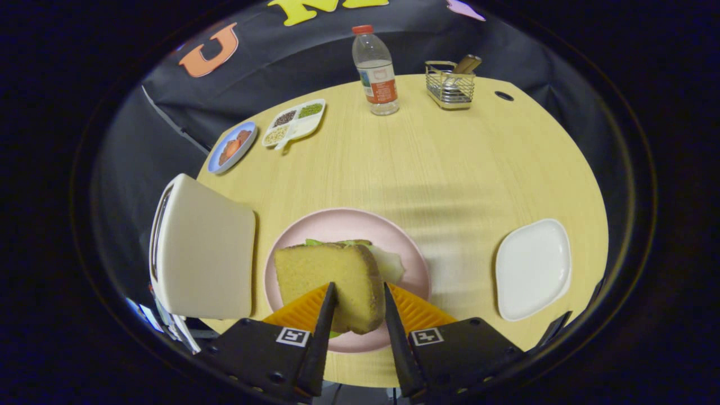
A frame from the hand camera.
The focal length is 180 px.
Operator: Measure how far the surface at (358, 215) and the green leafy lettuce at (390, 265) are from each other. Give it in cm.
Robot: I'd say 7.6 cm.
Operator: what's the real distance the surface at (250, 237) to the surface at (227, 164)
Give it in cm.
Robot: Best guess: 27.2 cm.
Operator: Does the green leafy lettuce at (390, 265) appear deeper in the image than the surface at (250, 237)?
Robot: no
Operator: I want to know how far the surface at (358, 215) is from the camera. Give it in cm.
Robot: 21.1 cm from the camera.
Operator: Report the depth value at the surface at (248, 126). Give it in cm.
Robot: It's 41.9 cm away.
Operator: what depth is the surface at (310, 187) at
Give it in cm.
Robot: It's 28.3 cm away.
